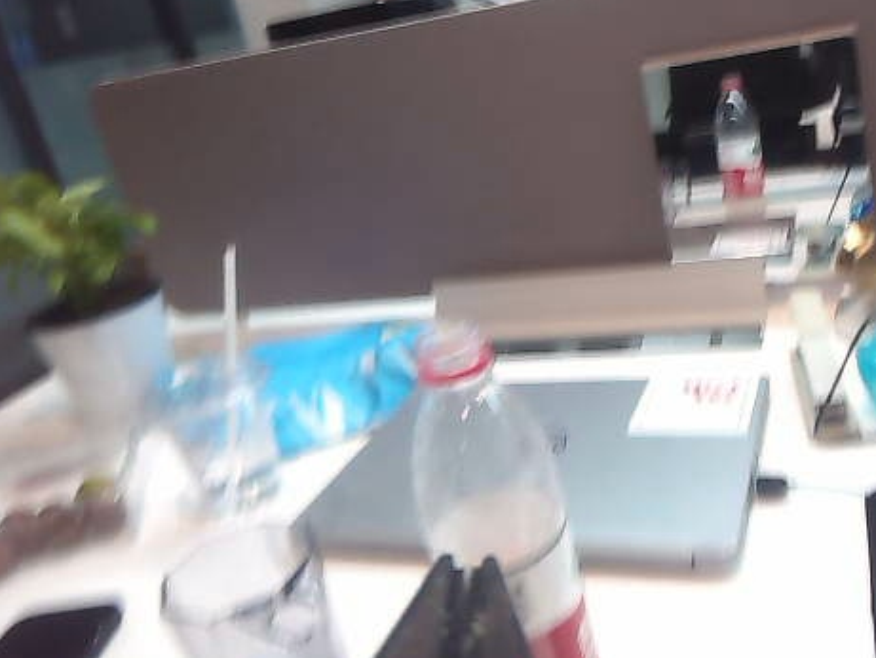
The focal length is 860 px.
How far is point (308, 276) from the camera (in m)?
1.072
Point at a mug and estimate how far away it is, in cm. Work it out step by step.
Pixel: (257, 622)
Endpoints: (180, 645), (327, 608)
Apparent size = sqrt((327 - 180)**2 + (645 - 608)**2) = 152 px
Physical size ~ 7.1 cm
Depth = focal length * physical size / apparent size = 860 * 7.1 / 152 = 40.2 cm
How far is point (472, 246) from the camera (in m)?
0.976
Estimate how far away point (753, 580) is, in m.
0.505
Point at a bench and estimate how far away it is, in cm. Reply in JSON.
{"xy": [768, 622], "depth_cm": 47.4}
